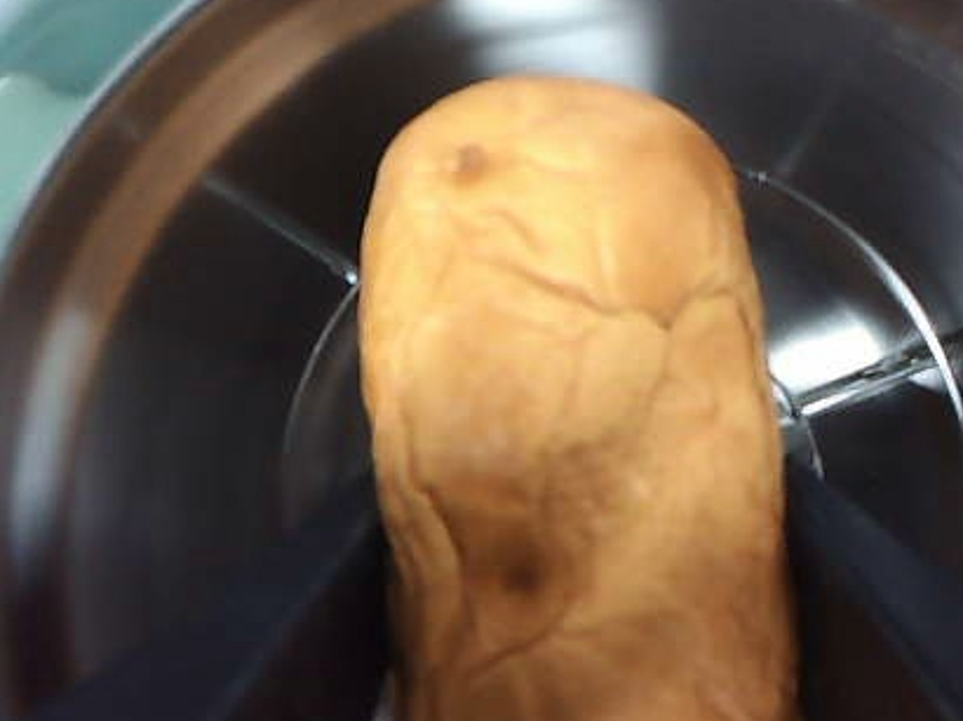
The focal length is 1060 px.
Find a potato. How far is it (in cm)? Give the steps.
Location: (571, 391)
Edge pixels: (374, 462), (780, 433)
Apparent span = √((780 − 374)² + (462 − 433)²) = 407 px
Physical span ≈ 4.0 cm
Depth = focal length × physical span / apparent span = 1060 × 4.0 / 407 = 10.4 cm
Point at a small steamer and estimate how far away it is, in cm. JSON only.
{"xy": [73, 268], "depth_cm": 12.3}
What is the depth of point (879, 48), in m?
0.141
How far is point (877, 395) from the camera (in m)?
0.169
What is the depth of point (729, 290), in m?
0.110
